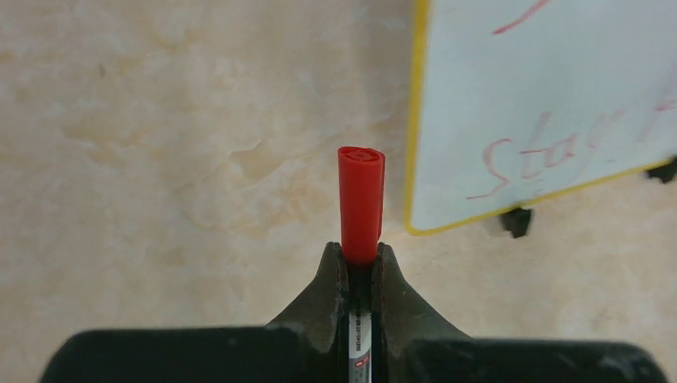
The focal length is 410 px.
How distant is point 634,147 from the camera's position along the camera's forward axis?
0.304 meters

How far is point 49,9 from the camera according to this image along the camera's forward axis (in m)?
0.329

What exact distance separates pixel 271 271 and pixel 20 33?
26.2cm

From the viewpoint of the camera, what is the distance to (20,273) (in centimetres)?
31.8

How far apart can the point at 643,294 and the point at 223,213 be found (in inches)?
14.93

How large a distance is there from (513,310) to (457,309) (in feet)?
0.166

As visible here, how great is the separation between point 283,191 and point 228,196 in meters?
0.043

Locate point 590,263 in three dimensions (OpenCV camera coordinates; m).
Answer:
(0.227, 0.064, 0.355)

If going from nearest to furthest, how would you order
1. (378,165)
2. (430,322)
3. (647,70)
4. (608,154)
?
1. (430,322)
2. (378,165)
3. (647,70)
4. (608,154)

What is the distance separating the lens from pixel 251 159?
1.099 ft

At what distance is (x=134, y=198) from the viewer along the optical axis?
0.326 meters

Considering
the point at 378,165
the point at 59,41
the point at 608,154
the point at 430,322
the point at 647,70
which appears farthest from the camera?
the point at 59,41

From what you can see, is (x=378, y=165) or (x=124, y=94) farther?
(x=124, y=94)

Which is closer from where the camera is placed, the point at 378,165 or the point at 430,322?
the point at 430,322

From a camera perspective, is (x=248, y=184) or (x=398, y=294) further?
(x=248, y=184)

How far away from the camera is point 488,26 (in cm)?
18.6

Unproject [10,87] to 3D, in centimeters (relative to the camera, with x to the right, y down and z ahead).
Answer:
(-24.6, -7.8, 32.4)

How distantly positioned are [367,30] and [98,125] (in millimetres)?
226

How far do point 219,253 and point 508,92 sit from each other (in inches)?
9.42

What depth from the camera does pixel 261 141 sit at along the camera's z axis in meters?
0.336

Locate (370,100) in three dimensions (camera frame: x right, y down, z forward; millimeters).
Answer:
(27, -76, 346)

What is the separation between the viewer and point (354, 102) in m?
0.344

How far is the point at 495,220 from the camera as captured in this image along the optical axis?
349 mm
